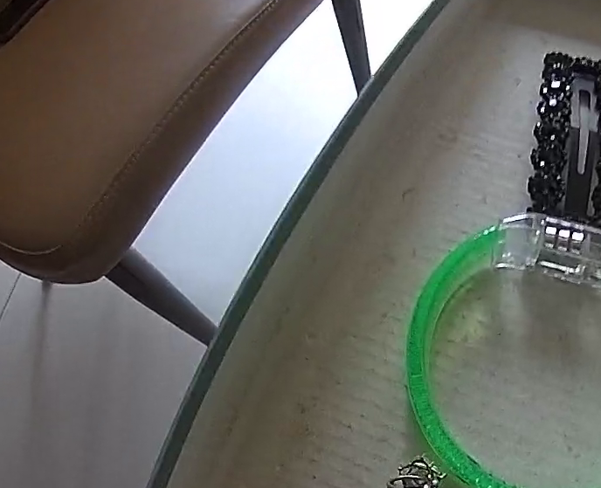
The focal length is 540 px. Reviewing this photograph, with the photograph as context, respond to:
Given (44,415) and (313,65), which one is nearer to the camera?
(44,415)

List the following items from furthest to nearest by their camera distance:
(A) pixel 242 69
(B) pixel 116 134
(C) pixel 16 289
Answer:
(C) pixel 16 289 > (A) pixel 242 69 > (B) pixel 116 134

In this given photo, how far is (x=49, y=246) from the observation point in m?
0.367

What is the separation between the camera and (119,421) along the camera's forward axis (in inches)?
30.28

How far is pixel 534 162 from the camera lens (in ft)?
0.474

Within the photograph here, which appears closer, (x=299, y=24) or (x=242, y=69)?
(x=242, y=69)

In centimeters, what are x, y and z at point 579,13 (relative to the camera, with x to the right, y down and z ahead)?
(10.0, -9.9, 18.1)

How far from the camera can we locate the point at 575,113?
0.495 ft

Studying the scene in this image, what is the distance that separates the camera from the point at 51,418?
0.803 m

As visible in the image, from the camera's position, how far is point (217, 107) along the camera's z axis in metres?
0.422

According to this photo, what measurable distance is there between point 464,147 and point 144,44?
359mm

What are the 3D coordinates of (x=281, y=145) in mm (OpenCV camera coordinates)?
(-37, -169, 915)

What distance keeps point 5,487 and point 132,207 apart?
69.6 cm

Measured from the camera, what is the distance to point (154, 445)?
738 mm

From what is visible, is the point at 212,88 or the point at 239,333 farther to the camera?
the point at 212,88

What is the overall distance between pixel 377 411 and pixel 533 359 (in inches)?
1.67

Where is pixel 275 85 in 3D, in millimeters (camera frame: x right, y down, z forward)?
(-58, -299, 987)

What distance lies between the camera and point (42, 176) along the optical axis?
391mm

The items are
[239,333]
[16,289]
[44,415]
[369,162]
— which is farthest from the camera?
[16,289]

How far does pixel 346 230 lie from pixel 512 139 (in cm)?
6.1

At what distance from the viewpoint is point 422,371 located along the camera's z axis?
118 mm

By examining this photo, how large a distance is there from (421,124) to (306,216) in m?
0.058

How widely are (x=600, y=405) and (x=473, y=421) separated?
3.4cm
